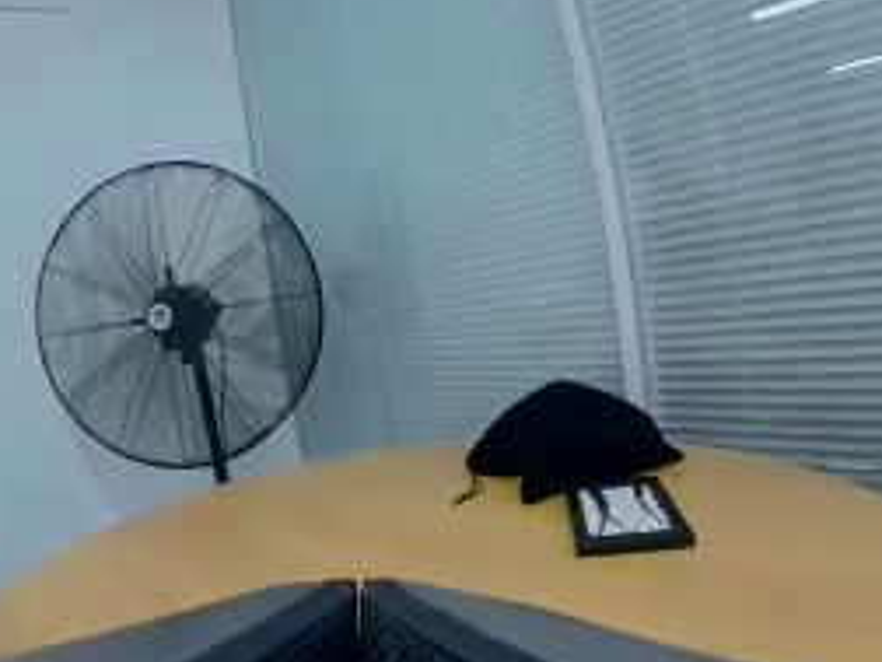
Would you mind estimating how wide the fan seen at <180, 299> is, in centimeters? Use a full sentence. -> The fan seen at <180, 299> has a width of 71.8 centimeters.
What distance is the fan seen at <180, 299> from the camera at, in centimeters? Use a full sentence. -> The camera is separated from the fan seen at <180, 299> by 126.8 centimeters.
